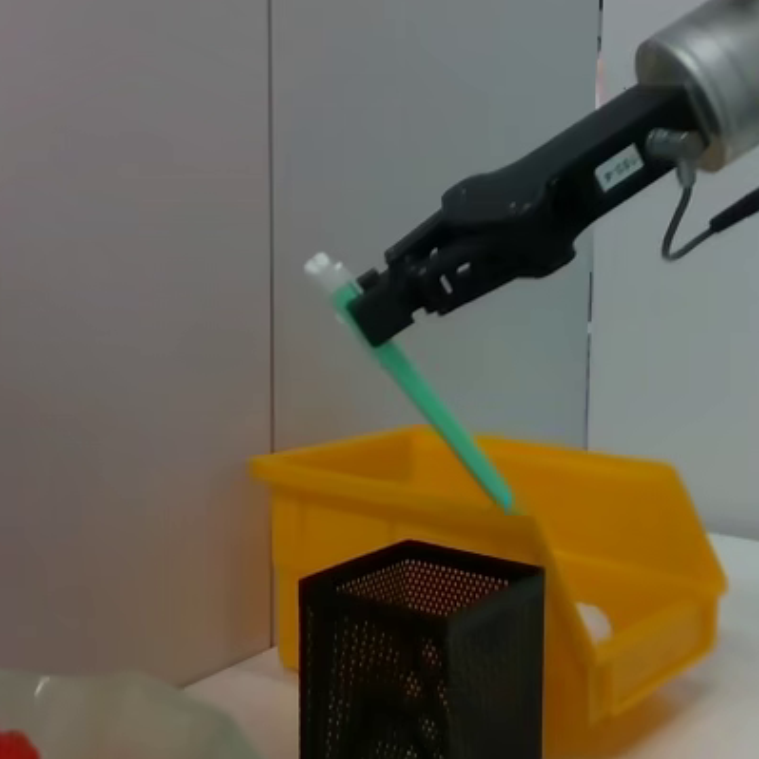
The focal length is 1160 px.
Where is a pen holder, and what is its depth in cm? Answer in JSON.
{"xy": [421, 634], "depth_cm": 41.9}
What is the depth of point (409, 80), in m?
0.739
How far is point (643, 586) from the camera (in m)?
0.629
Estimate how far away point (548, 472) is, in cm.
66.5
